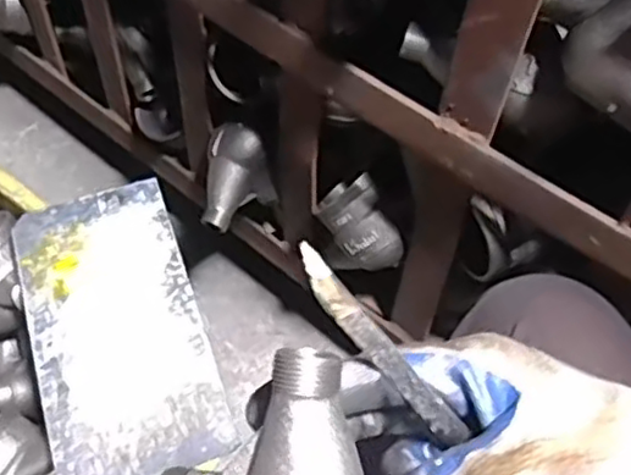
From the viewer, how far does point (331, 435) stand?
0.275 meters

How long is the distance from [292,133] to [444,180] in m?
0.149

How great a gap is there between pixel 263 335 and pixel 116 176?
301 mm

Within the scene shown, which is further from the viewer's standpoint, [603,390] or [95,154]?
[95,154]

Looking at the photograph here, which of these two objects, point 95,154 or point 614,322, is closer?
point 614,322

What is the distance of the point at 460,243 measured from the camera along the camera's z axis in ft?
1.935

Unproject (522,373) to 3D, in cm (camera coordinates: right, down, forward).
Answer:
(7.8, 5.1, 29.2)

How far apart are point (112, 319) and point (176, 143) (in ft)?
1.003

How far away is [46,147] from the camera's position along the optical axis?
1045 mm

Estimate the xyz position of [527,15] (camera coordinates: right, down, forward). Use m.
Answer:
(0.112, -0.117, 0.396)

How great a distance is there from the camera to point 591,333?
0.488 m

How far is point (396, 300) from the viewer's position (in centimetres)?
74.4

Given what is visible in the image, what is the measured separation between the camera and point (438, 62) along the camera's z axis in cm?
48.3

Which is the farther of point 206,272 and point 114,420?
point 206,272

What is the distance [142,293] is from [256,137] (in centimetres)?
19.5

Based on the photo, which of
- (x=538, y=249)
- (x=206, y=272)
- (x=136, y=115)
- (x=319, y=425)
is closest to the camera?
(x=319, y=425)

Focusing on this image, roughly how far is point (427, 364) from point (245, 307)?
0.645 m

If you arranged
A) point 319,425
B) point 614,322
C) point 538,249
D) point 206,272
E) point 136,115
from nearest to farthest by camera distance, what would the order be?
point 319,425
point 614,322
point 538,249
point 136,115
point 206,272

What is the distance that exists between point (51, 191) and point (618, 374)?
0.765 m

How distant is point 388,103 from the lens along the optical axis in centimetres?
51.4

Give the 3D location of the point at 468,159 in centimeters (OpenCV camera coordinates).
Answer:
(10.0, -5.1, 49.7)

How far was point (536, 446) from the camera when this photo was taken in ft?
0.887

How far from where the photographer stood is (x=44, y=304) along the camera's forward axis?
576mm
